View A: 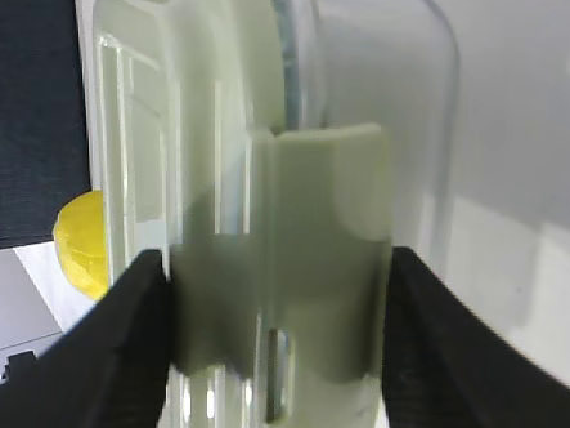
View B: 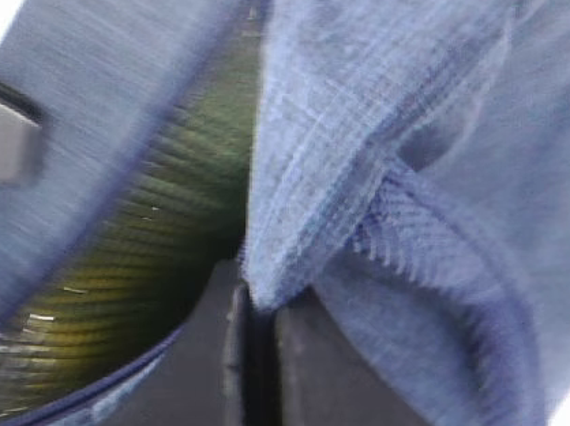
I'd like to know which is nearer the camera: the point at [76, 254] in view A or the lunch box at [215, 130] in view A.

the lunch box at [215, 130] in view A

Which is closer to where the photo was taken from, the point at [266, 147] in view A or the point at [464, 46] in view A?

the point at [266, 147] in view A

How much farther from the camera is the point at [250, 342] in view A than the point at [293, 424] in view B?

2.7 centimeters

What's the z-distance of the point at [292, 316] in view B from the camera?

9.7 centimeters

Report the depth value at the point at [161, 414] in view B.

7.4 centimeters

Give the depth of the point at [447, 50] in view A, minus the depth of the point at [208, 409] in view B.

6.4 centimeters

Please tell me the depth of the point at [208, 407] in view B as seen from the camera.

7.6 centimeters

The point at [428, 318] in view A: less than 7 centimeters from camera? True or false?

false

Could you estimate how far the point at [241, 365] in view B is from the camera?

8.9 centimeters

